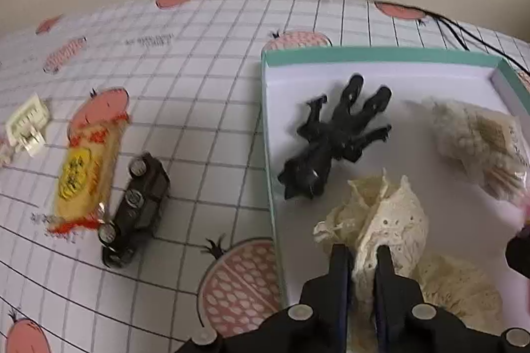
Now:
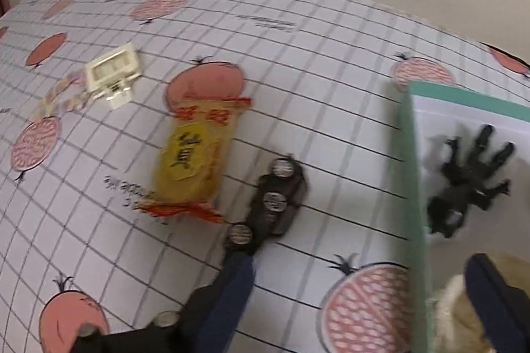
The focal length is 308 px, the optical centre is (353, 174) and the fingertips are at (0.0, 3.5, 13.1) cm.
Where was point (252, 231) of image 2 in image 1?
[116, 229]
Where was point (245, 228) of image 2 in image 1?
[110, 227]
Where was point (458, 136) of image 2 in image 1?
[324, 94]
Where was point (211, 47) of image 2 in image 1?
[103, 77]
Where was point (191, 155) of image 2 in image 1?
[77, 176]
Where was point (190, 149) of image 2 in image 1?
[76, 171]
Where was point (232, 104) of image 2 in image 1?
[110, 122]
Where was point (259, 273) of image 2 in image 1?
[143, 269]
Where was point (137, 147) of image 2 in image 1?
[50, 183]
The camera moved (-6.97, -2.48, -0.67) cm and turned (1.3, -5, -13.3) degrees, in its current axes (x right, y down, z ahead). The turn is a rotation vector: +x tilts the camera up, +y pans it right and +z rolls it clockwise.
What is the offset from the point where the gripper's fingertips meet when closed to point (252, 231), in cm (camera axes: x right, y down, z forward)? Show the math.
Match in image 1: (116, 229)
Lens distortion: too large to triangulate
Depth ≈ 14.4 cm
Right of the camera ≈ -5.0 cm
Down from the camera ≈ 2.8 cm
From the fingertips = (right, down, depth) − fingertips = (-5.0, 2.8, 14.4) − (0.0, 3.5, 13.1) = (-5.0, -0.7, 1.3) cm
Between the fingers? no
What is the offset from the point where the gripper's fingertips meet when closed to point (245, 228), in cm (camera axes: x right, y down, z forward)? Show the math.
Match in image 1: (110, 227)
Lens distortion: too large to triangulate
Depth ≈ 14.2 cm
Right of the camera ≈ -5.3 cm
Down from the camera ≈ 2.6 cm
From the fingertips = (right, down, depth) − fingertips = (-5.3, 2.6, 14.2) − (0.0, 3.5, 13.1) = (-5.3, -0.9, 1.1) cm
Between the fingers? no
